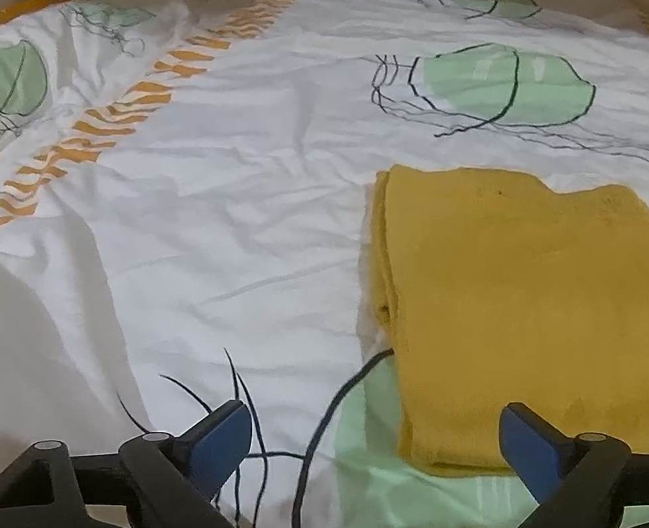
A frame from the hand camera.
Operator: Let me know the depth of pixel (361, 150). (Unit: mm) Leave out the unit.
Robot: 413
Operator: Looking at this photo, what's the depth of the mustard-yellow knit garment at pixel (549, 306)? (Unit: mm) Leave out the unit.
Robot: 226
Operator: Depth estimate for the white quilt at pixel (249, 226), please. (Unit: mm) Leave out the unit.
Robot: 326
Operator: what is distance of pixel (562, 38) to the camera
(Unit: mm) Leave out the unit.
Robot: 661
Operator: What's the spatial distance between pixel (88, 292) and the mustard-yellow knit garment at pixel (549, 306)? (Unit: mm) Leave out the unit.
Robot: 254
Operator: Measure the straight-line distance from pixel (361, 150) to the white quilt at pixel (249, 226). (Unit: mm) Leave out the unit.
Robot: 139
